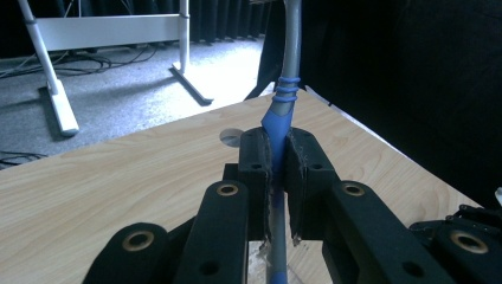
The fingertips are 20 cm off the tabletop.
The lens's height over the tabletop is 27 cm.
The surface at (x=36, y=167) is 0 cm above the tabletop.
